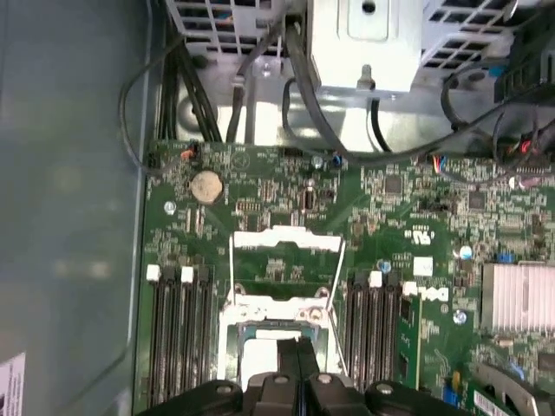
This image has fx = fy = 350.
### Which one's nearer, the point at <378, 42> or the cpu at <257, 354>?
Pretty sure it's the point at <378, 42>.

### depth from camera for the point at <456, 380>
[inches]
The depth is 8.5 inches.

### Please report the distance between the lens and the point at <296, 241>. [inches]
Approximately 8.7 inches.

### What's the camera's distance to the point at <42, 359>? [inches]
The depth is 5.1 inches.

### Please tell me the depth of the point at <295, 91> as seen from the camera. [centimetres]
The depth is 24.2 centimetres.

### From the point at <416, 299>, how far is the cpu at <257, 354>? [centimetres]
Roughly 10.1 centimetres.

